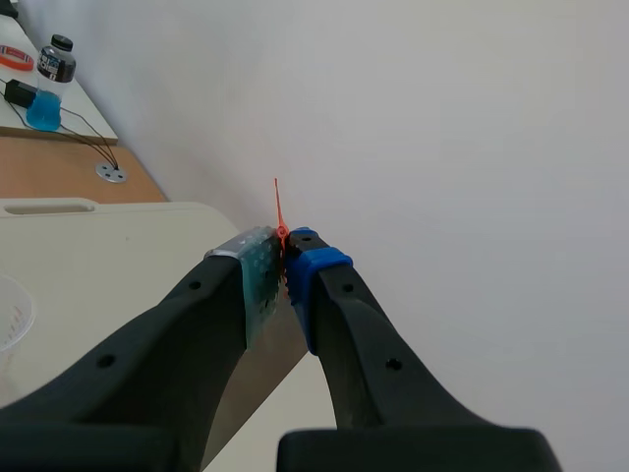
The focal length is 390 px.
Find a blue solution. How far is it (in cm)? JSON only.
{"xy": [44, 112], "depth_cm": 90.8}
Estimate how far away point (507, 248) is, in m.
0.573
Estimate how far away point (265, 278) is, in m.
0.121
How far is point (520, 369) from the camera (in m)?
0.585
